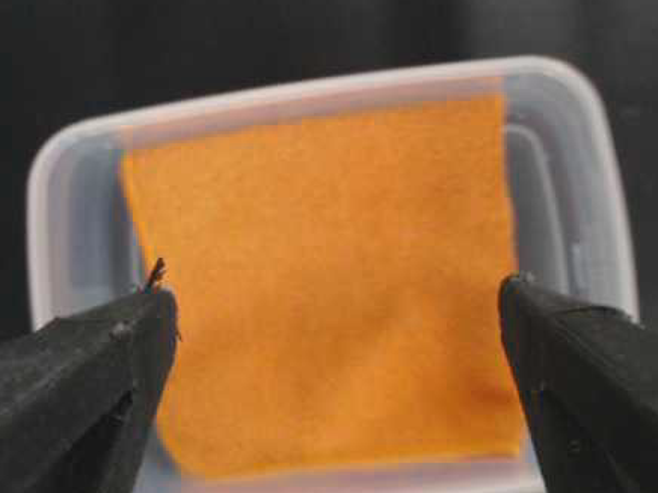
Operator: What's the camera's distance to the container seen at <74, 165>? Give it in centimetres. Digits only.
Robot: 36.8
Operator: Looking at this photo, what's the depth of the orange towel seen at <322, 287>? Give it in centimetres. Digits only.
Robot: 35.8
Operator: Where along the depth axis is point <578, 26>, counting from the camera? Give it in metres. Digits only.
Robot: 0.381
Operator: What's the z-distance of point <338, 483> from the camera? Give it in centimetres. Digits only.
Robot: 34.5
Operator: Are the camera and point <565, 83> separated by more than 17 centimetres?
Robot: Yes
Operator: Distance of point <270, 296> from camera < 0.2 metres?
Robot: No
